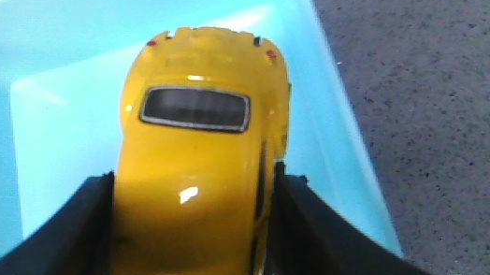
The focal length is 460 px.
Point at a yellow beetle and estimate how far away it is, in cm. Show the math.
Position in the image: (206, 93)
Opposite edges: (115, 182), (270, 193)
Apparent span = sqrt((270 - 115)**2 + (193 - 182)**2) = 155 px
Real span ~ 3.7 cm
Distance from the camera = focal length * real span / apparent span = 460 * 3.7 / 155 = 11.0 cm
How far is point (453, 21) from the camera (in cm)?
29.9
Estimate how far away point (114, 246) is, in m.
0.108
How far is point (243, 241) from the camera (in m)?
0.102
